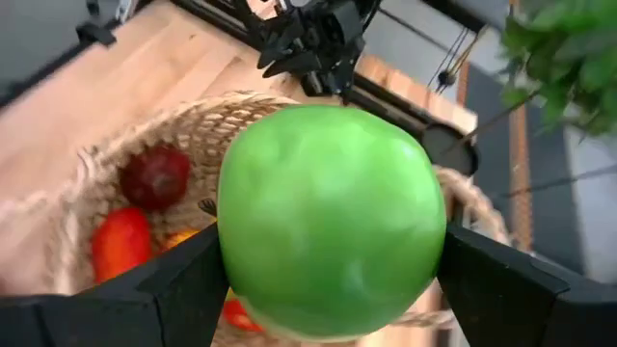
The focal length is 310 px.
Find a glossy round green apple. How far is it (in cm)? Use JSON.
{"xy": [333, 211], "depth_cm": 7.7}
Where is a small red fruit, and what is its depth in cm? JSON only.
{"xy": [120, 239], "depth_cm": 34.1}
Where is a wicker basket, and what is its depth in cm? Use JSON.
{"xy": [191, 124], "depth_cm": 40.2}
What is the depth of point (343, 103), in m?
0.653
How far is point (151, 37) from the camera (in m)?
0.578
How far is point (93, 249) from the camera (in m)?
0.336
